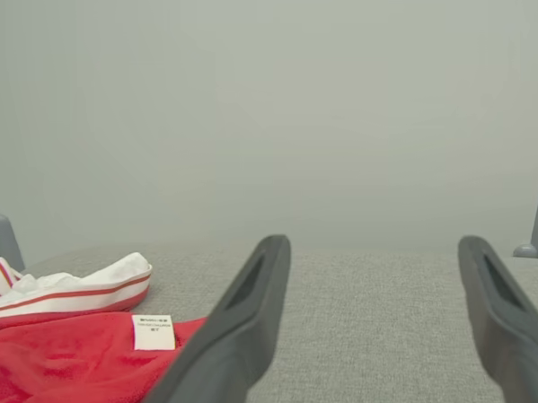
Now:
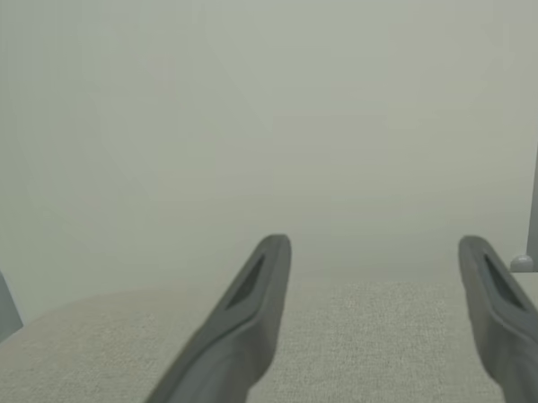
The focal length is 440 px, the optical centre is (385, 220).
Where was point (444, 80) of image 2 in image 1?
[462, 59]
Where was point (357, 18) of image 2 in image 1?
out of view
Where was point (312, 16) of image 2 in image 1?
out of view
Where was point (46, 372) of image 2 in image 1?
hidden
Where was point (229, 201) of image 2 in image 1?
[237, 166]
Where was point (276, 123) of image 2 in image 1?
[289, 90]
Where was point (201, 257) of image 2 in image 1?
[206, 220]
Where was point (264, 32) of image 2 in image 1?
out of view
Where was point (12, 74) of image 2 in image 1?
[30, 22]
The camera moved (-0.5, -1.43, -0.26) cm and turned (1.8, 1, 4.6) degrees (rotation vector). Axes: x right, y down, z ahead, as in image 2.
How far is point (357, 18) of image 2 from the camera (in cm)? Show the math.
Match in image 1: out of view, so can't triangulate
Estimated depth: about 61.3 cm
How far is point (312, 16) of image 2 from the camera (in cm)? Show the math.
Match in image 1: out of view, so can't triangulate
Estimated depth: about 61.2 cm
